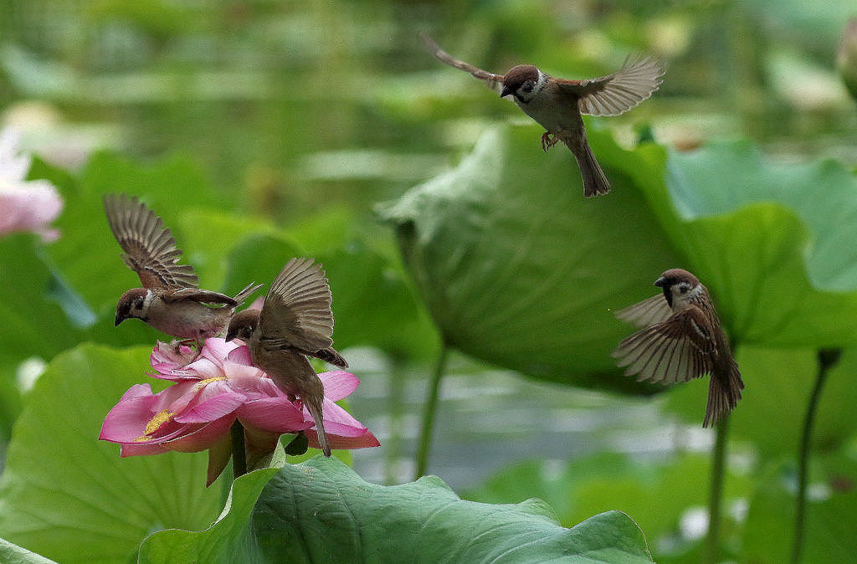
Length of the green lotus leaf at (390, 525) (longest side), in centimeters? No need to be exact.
41 cm
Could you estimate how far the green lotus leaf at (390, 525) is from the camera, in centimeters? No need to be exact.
125 cm
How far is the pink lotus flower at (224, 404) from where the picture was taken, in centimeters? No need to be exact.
111 cm
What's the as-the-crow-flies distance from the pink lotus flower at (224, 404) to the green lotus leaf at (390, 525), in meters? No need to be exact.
0.22 m
